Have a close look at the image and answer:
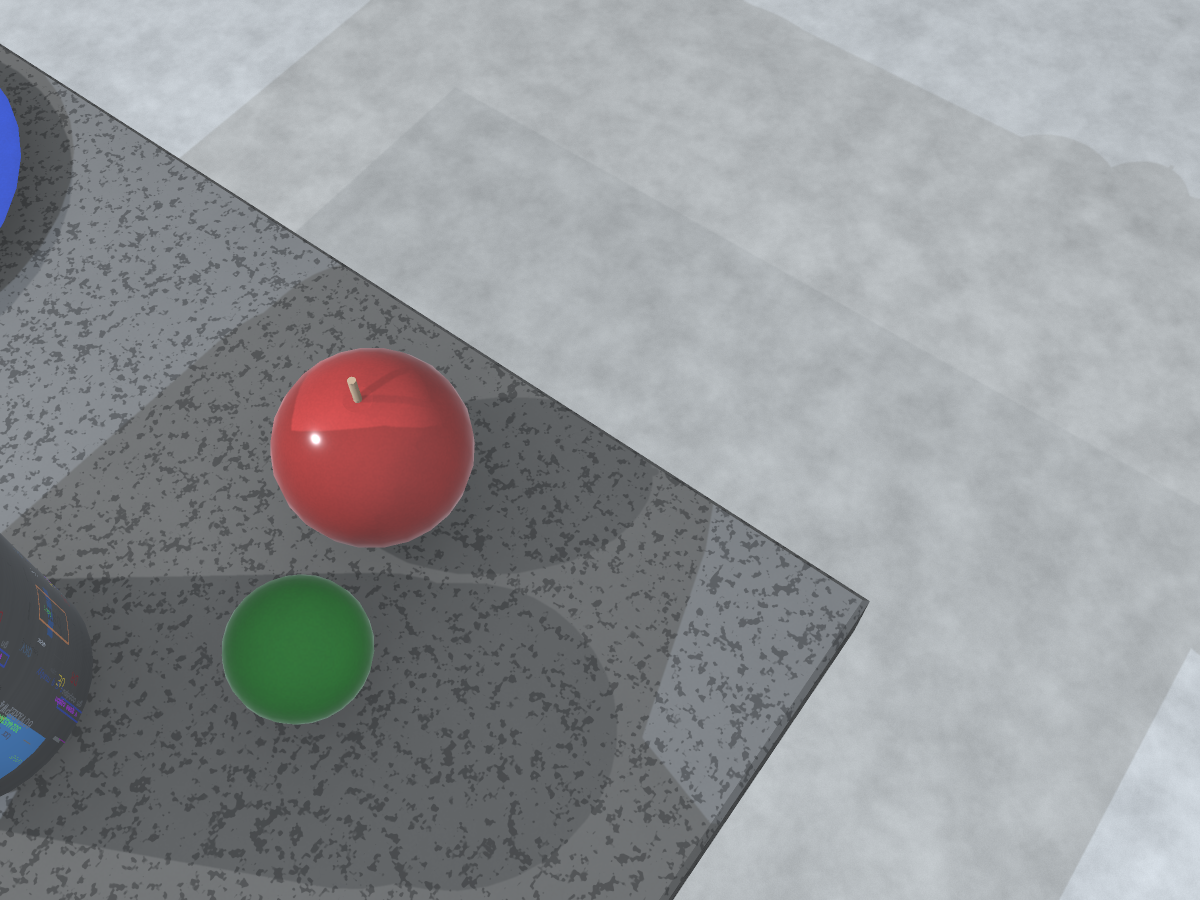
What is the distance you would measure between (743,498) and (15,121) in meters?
0.851

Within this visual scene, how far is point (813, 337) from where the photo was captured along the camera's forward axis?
129.8cm

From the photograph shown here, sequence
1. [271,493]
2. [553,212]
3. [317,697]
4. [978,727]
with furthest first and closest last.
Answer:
[553,212], [978,727], [271,493], [317,697]

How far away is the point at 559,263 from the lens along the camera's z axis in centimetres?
134.7

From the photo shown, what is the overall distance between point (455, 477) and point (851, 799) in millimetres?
806

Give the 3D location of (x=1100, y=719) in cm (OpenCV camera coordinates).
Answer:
(45.8, 24.7, 109.2)

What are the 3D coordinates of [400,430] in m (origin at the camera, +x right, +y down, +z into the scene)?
(-0.057, -0.006, 0.344)

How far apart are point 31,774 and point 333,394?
139mm

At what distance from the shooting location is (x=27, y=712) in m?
0.324

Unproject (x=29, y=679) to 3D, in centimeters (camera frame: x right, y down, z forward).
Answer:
(-15.3, 6.2, 32.1)

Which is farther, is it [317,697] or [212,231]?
[212,231]

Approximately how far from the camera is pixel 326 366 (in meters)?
0.356

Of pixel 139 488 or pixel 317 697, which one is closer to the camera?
pixel 317 697

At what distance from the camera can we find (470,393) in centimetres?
41.3

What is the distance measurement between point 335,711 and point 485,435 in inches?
4.28

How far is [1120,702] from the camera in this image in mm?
1100

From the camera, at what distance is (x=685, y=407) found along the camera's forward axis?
125.4 centimetres

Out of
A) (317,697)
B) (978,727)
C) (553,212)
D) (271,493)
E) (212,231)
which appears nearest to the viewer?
(317,697)

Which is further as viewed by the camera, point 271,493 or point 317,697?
point 271,493

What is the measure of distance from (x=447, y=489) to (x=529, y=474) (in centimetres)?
4.7

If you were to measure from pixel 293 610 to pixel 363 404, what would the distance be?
6.2 centimetres

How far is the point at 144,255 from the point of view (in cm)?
44.3

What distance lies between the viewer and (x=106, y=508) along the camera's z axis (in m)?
0.392
